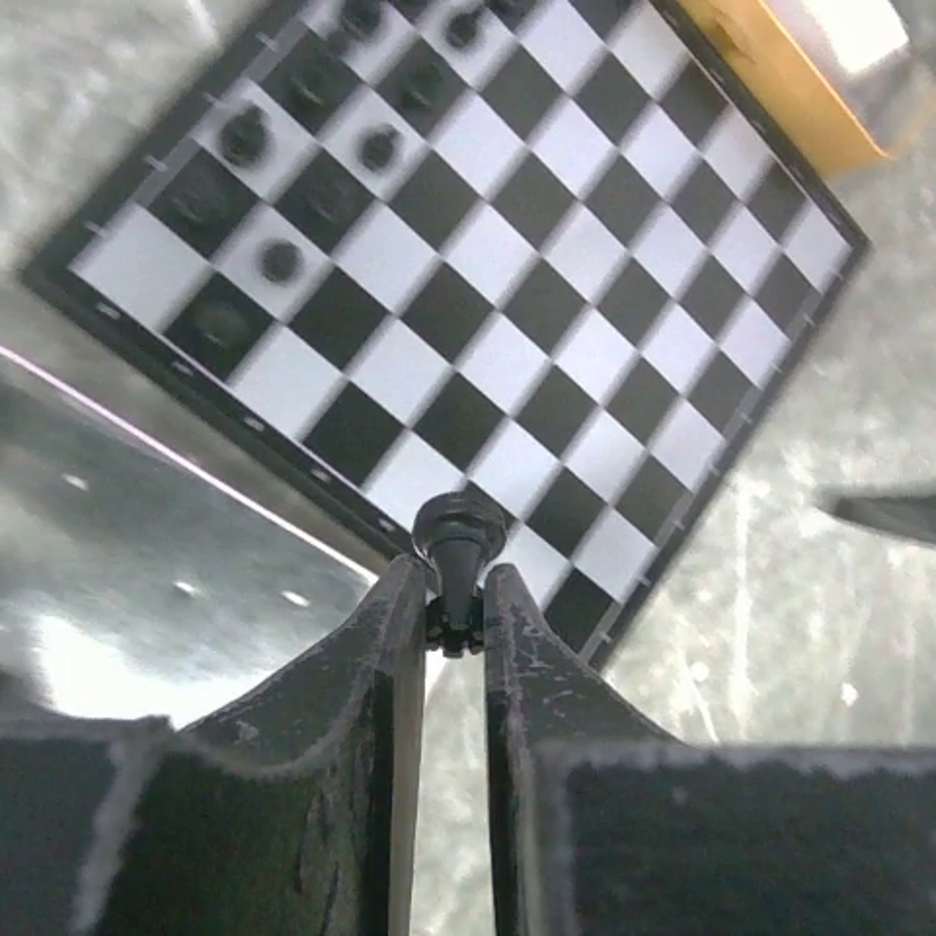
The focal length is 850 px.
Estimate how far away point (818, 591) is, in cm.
45.7
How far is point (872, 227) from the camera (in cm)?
46.2
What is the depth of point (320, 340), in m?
0.325
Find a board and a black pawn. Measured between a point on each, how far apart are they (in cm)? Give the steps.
Board: at (465, 248), depth ≈ 34.7 cm
Black pawn: at (281, 258), depth ≈ 31.5 cm
Gap in the image plane ≈ 6.9 cm
Depth gap = 34.7 − 31.5 = 3.2 cm
Total distance = √(gap in the image plane² + depth gap²) = √(6.9² + 3.2²) = 7.6 cm
